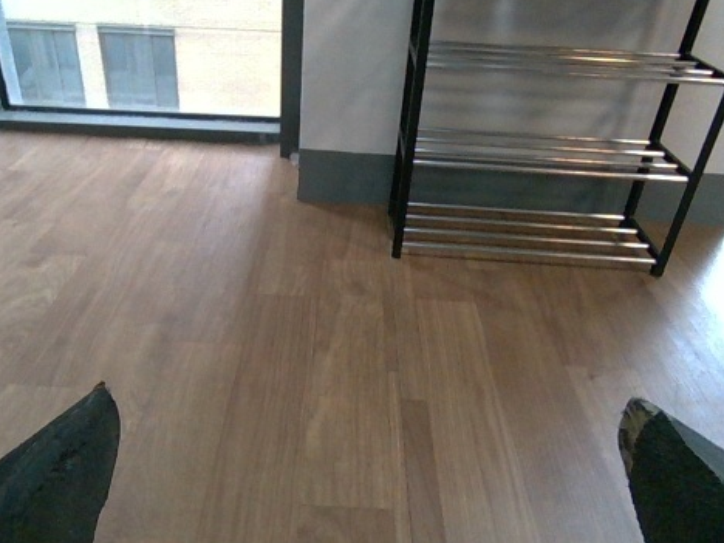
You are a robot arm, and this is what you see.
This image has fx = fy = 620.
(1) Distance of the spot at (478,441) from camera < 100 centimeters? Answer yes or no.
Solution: yes
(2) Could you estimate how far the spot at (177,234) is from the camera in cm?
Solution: 120.6 centimeters
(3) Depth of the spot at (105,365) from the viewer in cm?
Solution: 84.7 centimeters
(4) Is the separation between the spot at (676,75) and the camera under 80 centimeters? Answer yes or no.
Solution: no
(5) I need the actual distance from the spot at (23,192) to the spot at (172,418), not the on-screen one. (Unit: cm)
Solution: 87.2 centimeters
